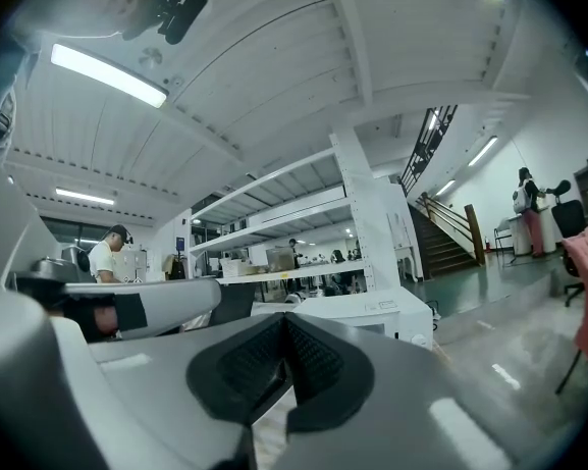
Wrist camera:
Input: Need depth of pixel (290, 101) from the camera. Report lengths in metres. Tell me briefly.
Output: The distance between the lens and pixel (290, 101) is 1.49 m.
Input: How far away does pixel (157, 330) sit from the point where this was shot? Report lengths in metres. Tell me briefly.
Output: Seen from the camera, pixel (157, 330) lies at a depth of 0.06 m.
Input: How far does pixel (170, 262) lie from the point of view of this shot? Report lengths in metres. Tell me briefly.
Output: From where the picture was taken, pixel (170, 262) is about 3.59 m away.
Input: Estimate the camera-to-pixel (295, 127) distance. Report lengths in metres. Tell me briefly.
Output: Relative to the camera, pixel (295, 127) sits at a depth of 1.81 m.
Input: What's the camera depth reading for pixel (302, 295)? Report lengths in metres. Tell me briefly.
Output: Pixel (302, 295) sits 1.80 m from the camera.
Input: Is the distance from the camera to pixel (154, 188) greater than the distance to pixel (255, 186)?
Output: Yes
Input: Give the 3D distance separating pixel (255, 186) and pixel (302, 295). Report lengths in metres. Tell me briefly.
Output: Taking depth into account, pixel (255, 186) and pixel (302, 295) are 1.34 m apart.
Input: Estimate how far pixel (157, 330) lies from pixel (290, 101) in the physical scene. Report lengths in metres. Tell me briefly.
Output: The actual distance between pixel (290, 101) and pixel (157, 330) is close to 2.17 m.
